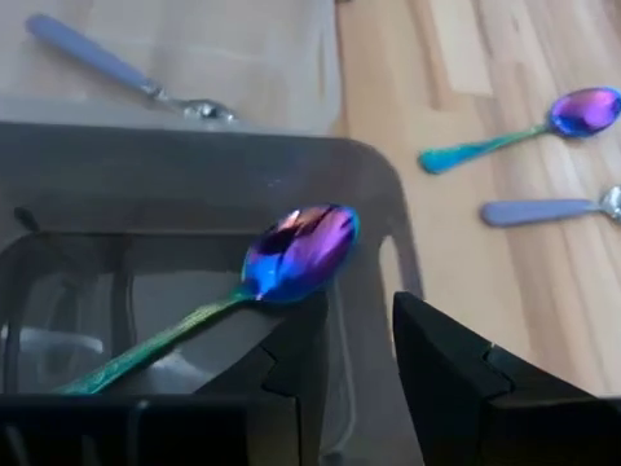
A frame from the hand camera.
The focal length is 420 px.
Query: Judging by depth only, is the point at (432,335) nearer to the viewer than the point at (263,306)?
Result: yes
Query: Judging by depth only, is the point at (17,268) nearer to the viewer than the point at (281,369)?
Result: no
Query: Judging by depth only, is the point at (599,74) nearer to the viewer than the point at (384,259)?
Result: no
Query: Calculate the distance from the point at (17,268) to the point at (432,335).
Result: about 21.6 cm
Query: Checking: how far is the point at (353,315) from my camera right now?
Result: about 24.1 cm
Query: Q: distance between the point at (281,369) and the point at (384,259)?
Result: about 13.5 cm
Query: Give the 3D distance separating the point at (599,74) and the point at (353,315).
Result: about 37.2 cm
